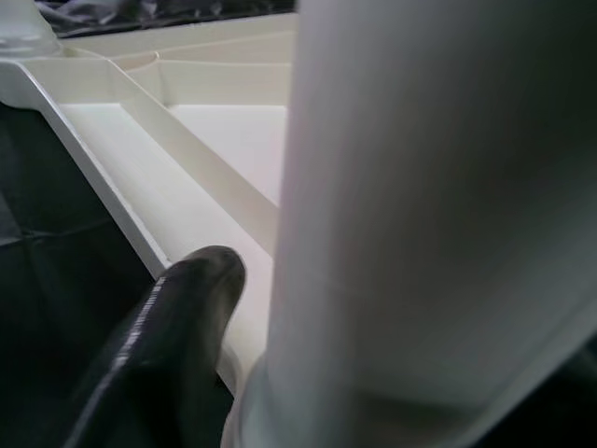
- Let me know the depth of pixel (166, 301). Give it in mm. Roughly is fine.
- 67 mm.
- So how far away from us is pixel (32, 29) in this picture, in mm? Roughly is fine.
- 264 mm.
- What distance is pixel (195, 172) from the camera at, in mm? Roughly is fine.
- 197 mm.
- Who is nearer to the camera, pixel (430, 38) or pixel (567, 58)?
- Pixel (567, 58).
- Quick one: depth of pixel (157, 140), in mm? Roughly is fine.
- 234 mm.
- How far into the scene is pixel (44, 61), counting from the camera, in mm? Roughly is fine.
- 259 mm.
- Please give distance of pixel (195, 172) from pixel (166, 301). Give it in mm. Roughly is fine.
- 138 mm.
